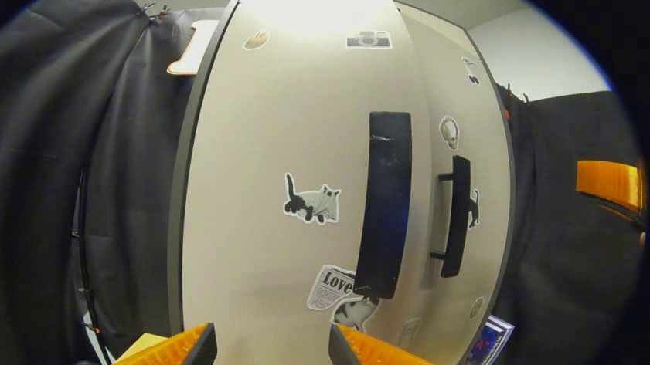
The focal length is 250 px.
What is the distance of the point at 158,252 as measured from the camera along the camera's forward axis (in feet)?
1.714

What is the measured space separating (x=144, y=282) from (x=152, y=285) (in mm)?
26

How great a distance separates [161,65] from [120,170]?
417mm

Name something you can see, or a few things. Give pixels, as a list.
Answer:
- black handle [388, 204]

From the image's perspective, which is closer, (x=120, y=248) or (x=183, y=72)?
(x=120, y=248)

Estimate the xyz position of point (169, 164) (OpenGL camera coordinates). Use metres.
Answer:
(-0.407, 0.069, -0.566)

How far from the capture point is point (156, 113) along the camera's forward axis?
1.862ft

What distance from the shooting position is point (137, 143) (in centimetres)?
54.0

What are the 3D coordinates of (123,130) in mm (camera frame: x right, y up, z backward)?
(-556, 201, -522)

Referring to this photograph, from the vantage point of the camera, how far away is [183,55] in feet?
1.956

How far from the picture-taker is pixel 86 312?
35.9cm

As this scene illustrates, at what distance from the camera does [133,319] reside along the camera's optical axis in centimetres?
44.4

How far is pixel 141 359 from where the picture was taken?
0.174ft

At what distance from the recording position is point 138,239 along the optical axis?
505mm

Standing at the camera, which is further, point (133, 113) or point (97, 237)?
point (133, 113)

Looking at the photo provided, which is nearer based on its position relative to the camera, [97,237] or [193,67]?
[97,237]

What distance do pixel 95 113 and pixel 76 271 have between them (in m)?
0.513

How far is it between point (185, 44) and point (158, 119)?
340mm
